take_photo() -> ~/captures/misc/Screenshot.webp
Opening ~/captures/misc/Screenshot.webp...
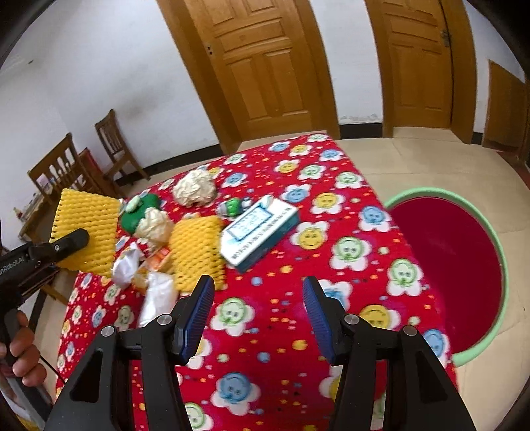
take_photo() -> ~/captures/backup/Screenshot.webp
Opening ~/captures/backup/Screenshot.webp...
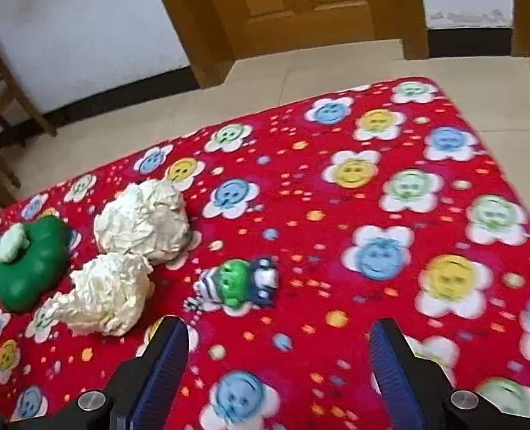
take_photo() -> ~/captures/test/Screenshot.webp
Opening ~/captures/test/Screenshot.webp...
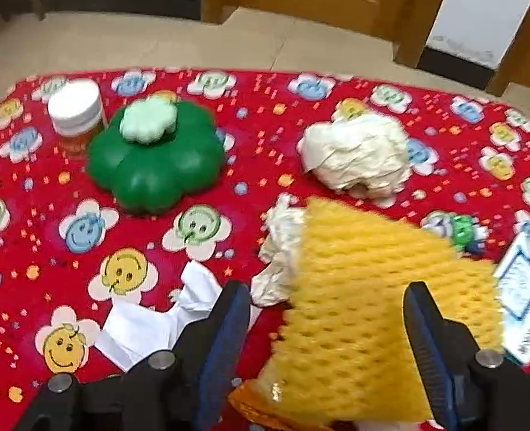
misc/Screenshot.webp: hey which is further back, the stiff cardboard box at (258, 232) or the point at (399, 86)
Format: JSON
{"estimate": "point at (399, 86)"}

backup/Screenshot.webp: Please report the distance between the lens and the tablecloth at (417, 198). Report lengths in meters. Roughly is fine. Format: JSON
{"estimate_m": 0.22}

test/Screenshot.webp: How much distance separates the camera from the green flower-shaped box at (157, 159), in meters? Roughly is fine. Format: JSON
{"estimate_m": 0.22}

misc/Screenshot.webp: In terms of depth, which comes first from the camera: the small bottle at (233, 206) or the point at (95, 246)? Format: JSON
{"estimate": "point at (95, 246)"}

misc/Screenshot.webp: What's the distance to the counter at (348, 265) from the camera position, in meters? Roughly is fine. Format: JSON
{"estimate_m": 0.17}

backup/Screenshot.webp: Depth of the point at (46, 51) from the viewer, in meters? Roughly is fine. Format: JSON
{"estimate_m": 1.57}

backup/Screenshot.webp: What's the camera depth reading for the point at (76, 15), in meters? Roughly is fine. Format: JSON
{"estimate_m": 1.42}

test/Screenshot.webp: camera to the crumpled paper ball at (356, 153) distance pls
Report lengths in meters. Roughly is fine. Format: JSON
{"estimate_m": 0.21}

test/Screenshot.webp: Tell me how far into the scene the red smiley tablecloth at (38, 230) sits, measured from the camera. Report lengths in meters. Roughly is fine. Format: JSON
{"estimate_m": 0.21}

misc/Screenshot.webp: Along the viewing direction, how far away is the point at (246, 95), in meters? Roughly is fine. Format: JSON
{"estimate_m": 1.44}

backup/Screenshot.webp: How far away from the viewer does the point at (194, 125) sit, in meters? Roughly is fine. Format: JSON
{"estimate_m": 1.48}

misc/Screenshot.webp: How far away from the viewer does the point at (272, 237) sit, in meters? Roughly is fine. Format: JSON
{"estimate_m": 0.20}

